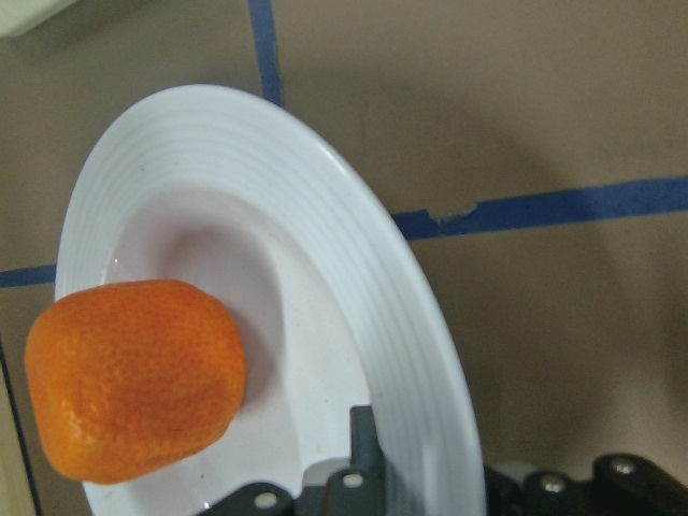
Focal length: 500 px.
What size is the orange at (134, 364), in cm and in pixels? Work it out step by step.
True size ≈ 6.2 cm
Endpoints: (114, 284), (160, 466)
Size in the image = √((160 - 114)² + (466 - 284)²) = 188 px
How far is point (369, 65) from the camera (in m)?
0.171
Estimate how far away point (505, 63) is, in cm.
15.1
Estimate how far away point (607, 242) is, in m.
0.147
